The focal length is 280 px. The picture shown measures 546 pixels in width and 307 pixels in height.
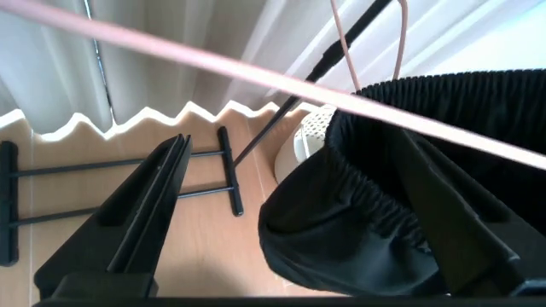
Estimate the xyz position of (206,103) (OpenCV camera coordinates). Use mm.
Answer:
(-258, -207, 1126)

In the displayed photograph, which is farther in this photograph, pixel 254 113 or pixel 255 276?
pixel 254 113

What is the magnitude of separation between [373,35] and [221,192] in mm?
802

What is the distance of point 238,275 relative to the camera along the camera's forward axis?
1064mm

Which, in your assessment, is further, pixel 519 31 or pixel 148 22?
pixel 519 31

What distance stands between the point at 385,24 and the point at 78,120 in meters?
1.128

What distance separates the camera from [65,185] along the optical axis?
3.157 ft

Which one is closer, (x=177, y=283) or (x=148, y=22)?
(x=148, y=22)

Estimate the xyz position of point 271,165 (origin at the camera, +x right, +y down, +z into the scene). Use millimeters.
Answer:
(6, 52, 1292)

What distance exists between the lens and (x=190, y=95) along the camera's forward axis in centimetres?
104.7

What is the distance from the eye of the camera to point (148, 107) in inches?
40.61

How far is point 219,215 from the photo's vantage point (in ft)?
3.674

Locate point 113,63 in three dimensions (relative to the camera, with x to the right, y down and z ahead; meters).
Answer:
(-0.435, -0.254, 0.765)

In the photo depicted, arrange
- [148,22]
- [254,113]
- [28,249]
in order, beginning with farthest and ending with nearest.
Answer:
[254,113]
[28,249]
[148,22]

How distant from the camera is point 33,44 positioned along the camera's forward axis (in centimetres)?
66.5

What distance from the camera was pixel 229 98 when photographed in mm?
1175

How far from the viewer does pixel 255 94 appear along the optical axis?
3.786 feet

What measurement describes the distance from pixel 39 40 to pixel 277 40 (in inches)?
23.46

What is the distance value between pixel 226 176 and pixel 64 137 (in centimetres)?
62.0

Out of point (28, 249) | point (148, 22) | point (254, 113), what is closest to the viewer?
point (148, 22)

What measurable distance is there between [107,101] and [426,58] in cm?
114.1

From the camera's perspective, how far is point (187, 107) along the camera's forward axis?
1.148 metres

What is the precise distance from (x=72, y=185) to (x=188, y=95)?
517 millimetres
